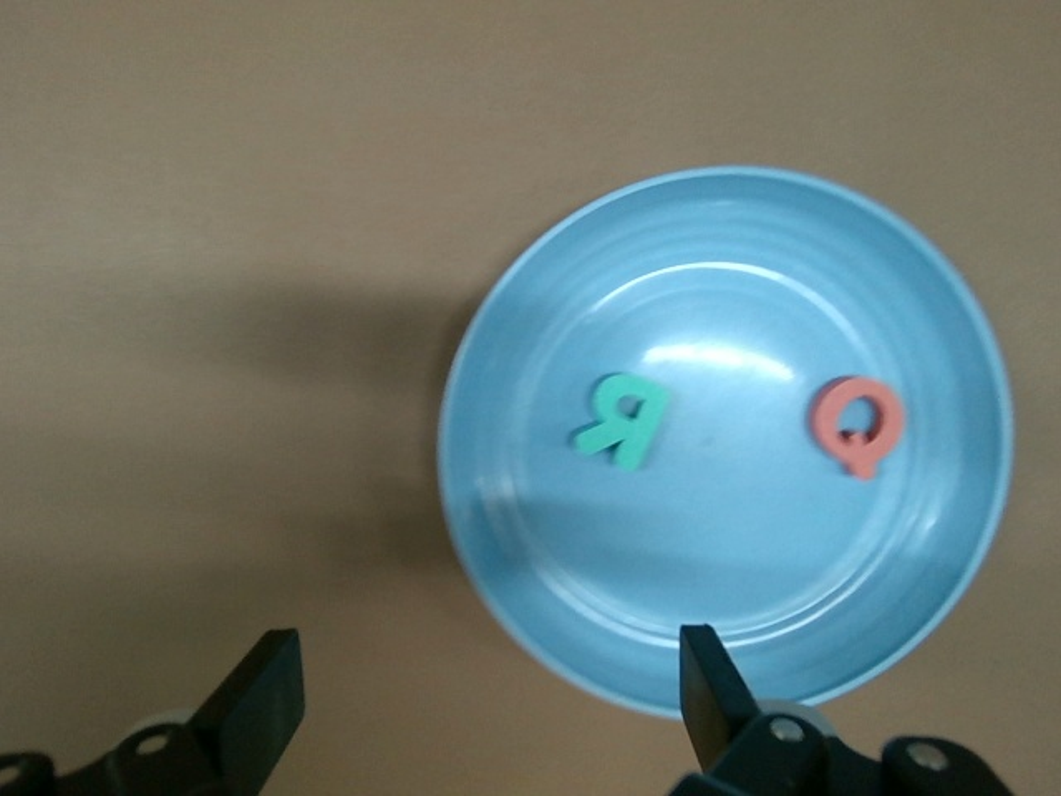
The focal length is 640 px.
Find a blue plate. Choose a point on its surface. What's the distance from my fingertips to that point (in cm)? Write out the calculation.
Where the fingertips would meet: at (491, 634), depth ≈ 16.4 cm
Blue plate: at (499, 549), depth ≈ 23.9 cm
Ahead = object depth - fingertip depth = 23.9 - 16.4 = 7.5 cm
Right of the fingertips ≈ -0.2 cm
Down from the fingertips ≈ -0.4 cm
Straight-line distance = √(ahead² + right² + down²) = √(7.5² + (-0.2)² + (-0.4)²) = 7.5 cm
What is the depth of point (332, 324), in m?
0.249
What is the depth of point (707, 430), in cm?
24.2
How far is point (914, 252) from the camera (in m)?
0.212
